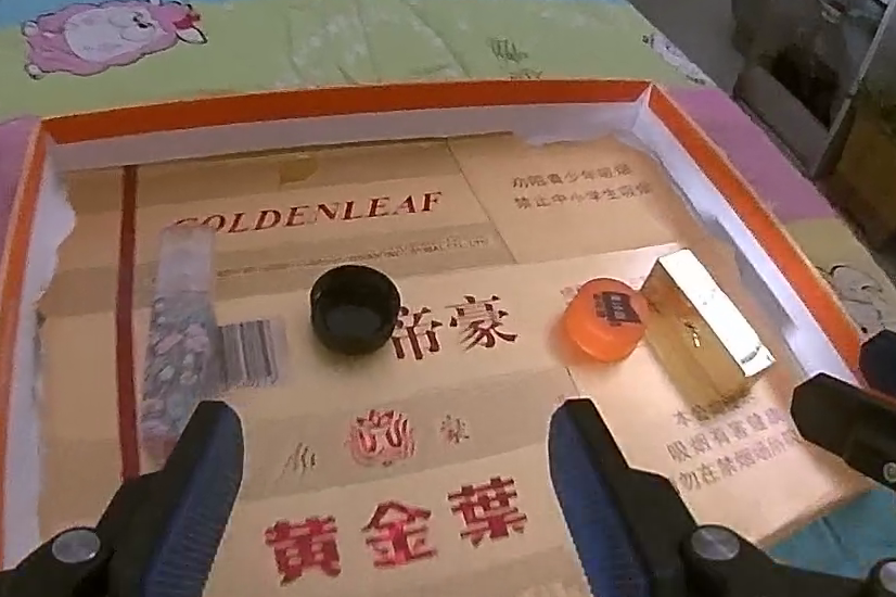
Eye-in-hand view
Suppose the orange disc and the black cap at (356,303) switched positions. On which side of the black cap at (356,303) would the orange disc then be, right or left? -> Left
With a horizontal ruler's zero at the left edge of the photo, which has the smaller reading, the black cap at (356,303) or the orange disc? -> The black cap
